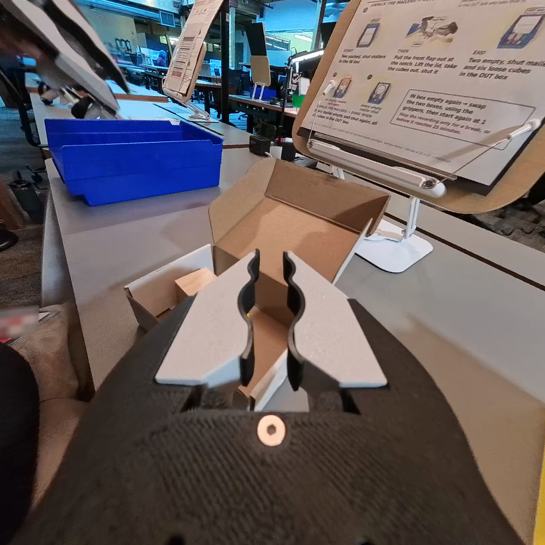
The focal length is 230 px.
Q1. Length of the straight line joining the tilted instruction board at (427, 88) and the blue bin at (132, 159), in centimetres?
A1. It's about 45.2 centimetres.

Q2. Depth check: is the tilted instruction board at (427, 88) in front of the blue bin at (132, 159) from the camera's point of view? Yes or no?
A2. Yes

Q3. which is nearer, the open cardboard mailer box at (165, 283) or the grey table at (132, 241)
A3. The open cardboard mailer box is in front.

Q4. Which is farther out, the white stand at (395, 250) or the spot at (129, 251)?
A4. I think the white stand at (395, 250).

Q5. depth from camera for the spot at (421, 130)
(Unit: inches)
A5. Somewhere near 10.9 inches.

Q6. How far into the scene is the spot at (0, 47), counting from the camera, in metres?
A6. Maybe 0.238 metres.

